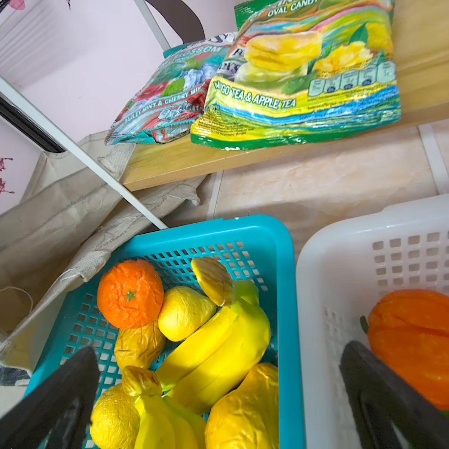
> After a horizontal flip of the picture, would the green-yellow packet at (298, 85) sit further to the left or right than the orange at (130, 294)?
left
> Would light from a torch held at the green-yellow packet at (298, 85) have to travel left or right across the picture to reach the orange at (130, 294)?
left
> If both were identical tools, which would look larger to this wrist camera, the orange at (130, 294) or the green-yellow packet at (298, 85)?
the green-yellow packet
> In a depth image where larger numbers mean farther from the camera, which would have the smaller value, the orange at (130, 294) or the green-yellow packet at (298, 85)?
the green-yellow packet
